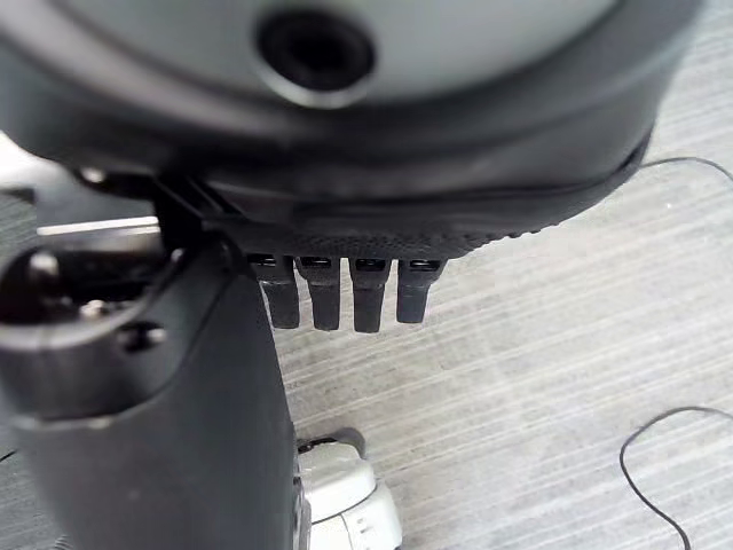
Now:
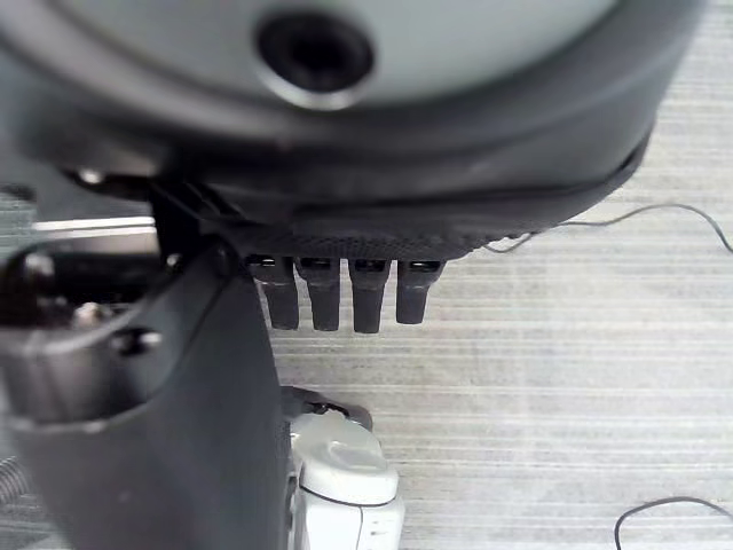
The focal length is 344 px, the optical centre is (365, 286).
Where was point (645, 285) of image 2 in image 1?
[572, 224]
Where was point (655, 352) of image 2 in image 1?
[601, 282]
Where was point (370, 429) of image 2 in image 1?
[361, 445]
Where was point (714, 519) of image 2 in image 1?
[708, 421]
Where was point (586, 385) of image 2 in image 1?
[549, 334]
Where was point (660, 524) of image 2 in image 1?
[661, 442]
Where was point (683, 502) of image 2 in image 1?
[675, 414]
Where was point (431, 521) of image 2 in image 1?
[448, 516]
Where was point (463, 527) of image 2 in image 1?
[479, 511]
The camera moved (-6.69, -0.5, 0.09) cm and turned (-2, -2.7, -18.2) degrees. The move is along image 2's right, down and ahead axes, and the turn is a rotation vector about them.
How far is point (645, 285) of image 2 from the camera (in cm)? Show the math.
Match in image 1: (572, 224)
Lens distortion: small
Corrected for the turn = (572, 224) rotated by (2, 2.7, 18.2) degrees = (607, 283)
Disparity in x = 607 - 645 = -38 px
Pixels from centre = 607 - 365 = 242 px
Depth = (focal length * move right - pixels from centre * move ahead) / disparity = (344 * (-6.69) - 242 * 0.09) / (-38) = (-2301.36 - 21.78) / (-38) = -2323.14 / (-38) = 61.1 cm
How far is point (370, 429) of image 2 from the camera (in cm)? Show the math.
Match in image 1: (361, 445)
Lens distortion: small
Corrected for the turn = (361, 445) rotated by (2, 2.7, 18.2) degrees = (330, 424)
Disparity in x = 330 - 370 = -40 px
Pixels from centre = 330 - 365 = -35 px
Depth = (focal length * move right - pixels from centre * move ahead) / disparity = (344 * (-6.69) - (-35) * 0.09) / (-40) = (-2301.36 - (-3.15)) / (-40) = -2298.21 / (-40) = 57.5 cm
